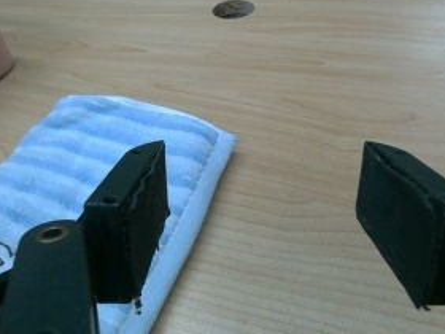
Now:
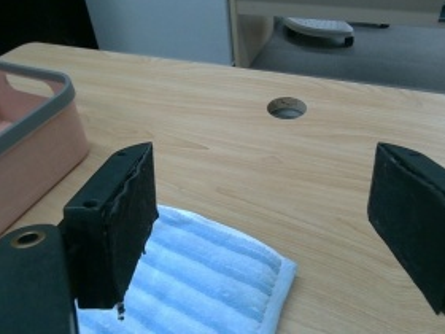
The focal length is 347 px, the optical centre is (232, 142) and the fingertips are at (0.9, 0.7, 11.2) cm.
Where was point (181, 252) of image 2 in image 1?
[109, 137]
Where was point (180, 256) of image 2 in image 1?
[107, 141]
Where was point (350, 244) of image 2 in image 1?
[297, 119]
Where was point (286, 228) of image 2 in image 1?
[229, 111]
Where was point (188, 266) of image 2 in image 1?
[117, 149]
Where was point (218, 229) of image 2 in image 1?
[149, 110]
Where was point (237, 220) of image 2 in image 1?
[174, 105]
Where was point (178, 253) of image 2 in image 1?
[106, 138]
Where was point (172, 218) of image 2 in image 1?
[97, 104]
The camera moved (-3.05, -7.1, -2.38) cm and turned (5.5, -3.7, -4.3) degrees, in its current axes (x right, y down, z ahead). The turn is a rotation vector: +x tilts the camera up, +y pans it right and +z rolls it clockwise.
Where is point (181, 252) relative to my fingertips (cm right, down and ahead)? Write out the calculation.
Match in image 1: (109, 137)
Lens distortion: small
With the camera's turn undone = (109, 137) rotated by (-5.5, 3.7, 4.3) degrees = (133, 162)
Parallax in y = 162 - 252 = -90 px
Pixels from centre = 162 - 142 = 20 px
Depth = (focal length * move down - pixels from centre * move ahead) / parallax = (347 * (-7.1) - 20 * (-2.38)) / (-90) = (-2463.7 - (-47.6)) / (-90) = -2416.1 / (-90) = 26.8 cm
Right of the camera = (x - centre x) * depth / focal length = (181 - 232) * 26.8 / 347 = -3.9 cm
Down from the camera = (y - centre y) * depth / focal length = (252 - 142) * 26.8 / 347 = 8.5 cm
From the fingertips = (right, down, depth) - fingertips = (-3.9, 8.5, 26.8) - (0.9, 0.7, 11.2) = (-4.8, 7.8, 15.6) cm
Would closing now pinch that exact spot? no
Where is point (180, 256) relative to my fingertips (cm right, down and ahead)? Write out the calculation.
Match in image 1: (107, 141)
Lens distortion: small
With the camera's turn undone = (107, 141) rotated by (-5.5, 3.7, 4.3) degrees = (131, 166)
Parallax in y = 166 - 256 = -90 px
Pixels from centre = 166 - 142 = 24 px
Depth = (focal length * move down - pixels from centre * move ahead) / parallax = (347 * (-7.1) - 24 * (-2.38)) / (-90) = (-2463.7 - (-57.12)) / (-90) = -2406.58 / (-90) = 26.7 cm
Right of the camera = (x - centre x) * depth / focal length = (180 - 232) * 26.7 / 347 = -4.0 cm
Down from the camera = (y - centre y) * depth / focal length = (256 - 142) * 26.7 / 347 = 8.8 cm
From the fingertips = (right, down, depth) - fingertips = (-4.0, 8.8, 26.7) - (0.9, 0.7, 11.2) = (-4.9, 8.1, 15.5) cm
Would closing now pinch that exact spot? no
